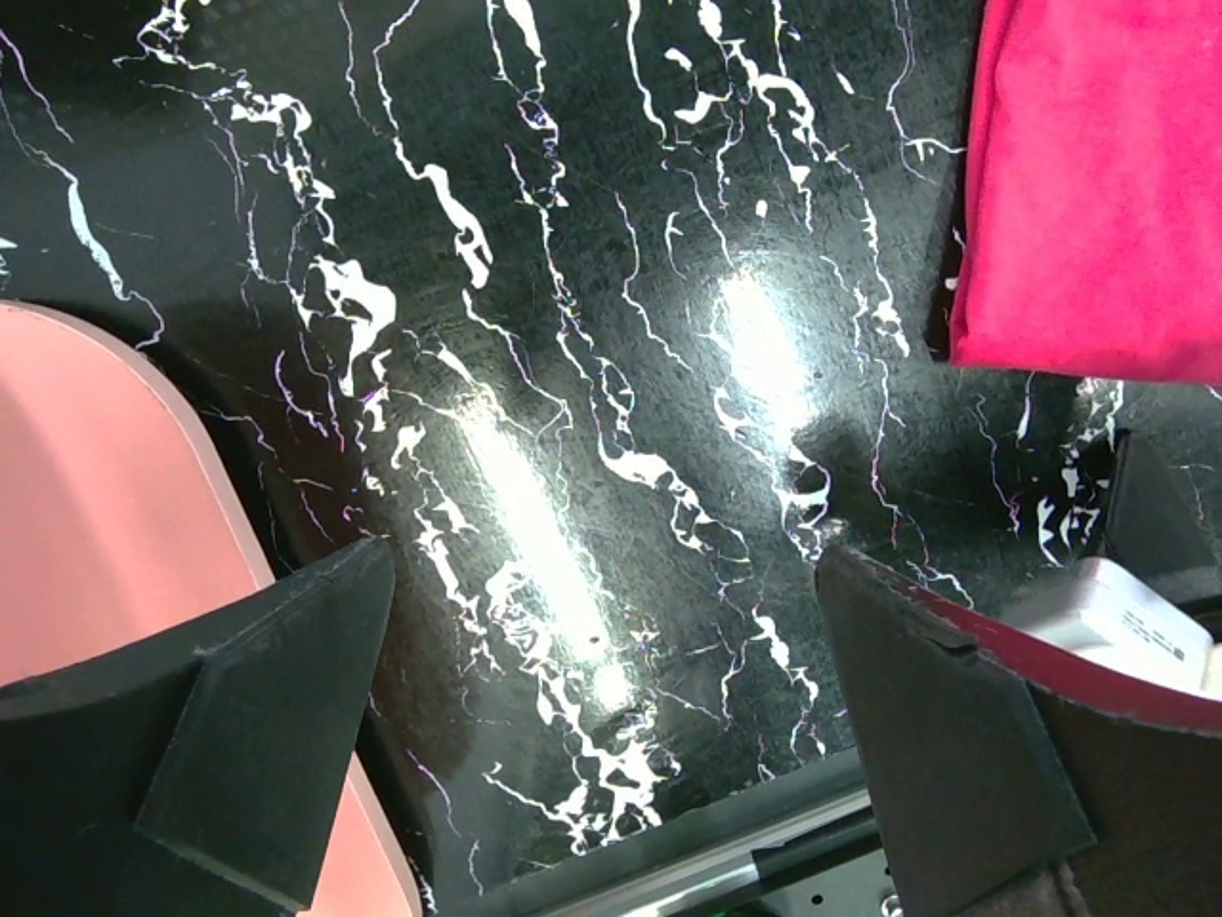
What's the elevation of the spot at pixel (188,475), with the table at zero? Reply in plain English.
It's 2.9 centimetres up.
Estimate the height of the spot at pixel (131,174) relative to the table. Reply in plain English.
Its height is 0.0 centimetres.
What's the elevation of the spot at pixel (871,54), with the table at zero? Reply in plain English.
Its height is 0.0 centimetres.
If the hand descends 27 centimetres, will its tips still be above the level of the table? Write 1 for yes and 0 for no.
0
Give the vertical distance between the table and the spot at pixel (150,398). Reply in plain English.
Its height is 2.9 centimetres.
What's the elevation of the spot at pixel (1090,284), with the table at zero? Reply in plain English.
Its height is 2.4 centimetres.
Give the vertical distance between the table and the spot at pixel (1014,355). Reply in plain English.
Its height is 1.9 centimetres.
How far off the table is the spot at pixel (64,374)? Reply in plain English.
It's 2.9 centimetres up.
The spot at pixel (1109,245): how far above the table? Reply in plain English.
Its height is 2.4 centimetres.
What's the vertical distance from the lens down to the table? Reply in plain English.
The camera is at 32.6 centimetres.
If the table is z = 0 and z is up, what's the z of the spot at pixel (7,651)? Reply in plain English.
It's 2.9 centimetres up.
